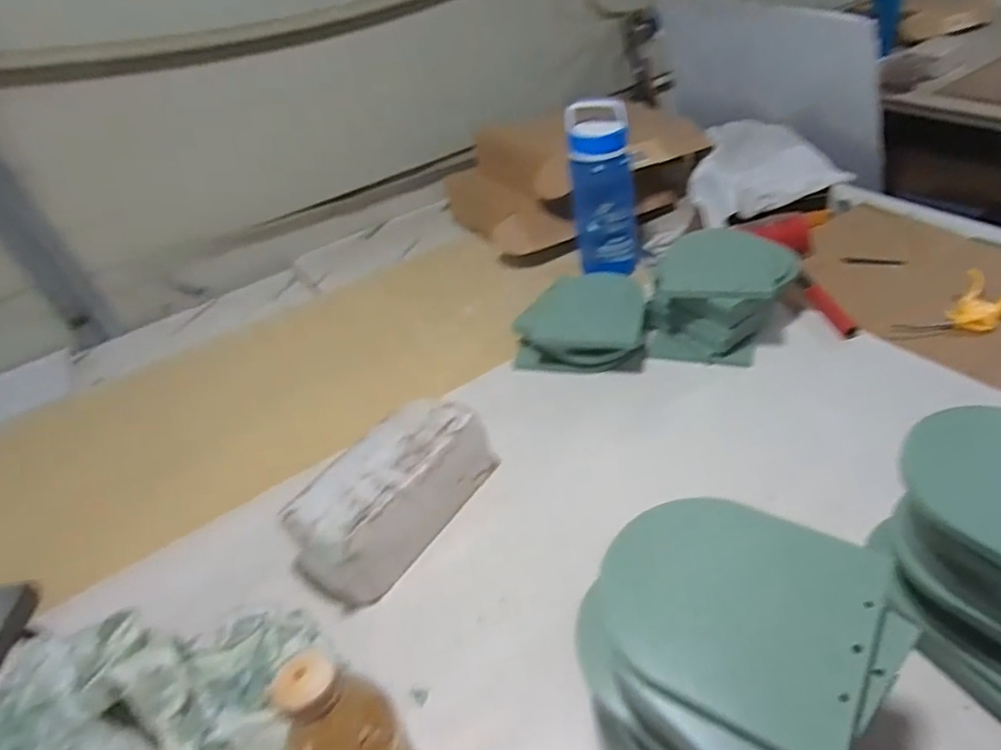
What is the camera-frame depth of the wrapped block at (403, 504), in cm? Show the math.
Edges: (472, 410), (306, 578)
Actual span across the line of sight ≈ 26.0 cm
Apparent span = sqrt((472 - 306)^2 + (578 - 410)^2) = 236 px
Focal length ≈ 610 px
Depth = focal length * actual span / apparent span = 610 * 26.0 / 236 = 67.2 cm
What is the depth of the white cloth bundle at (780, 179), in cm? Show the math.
Edges: (702, 225), (854, 175)
Actual span across the line of sight ≈ 30.7 cm
Apparent span = sqrt((854 - 702)^2 + (225 - 175)^2) = 160 px
Depth = focal length * actual span / apparent span = 610 * 30.7 / 160 = 117.0 cm
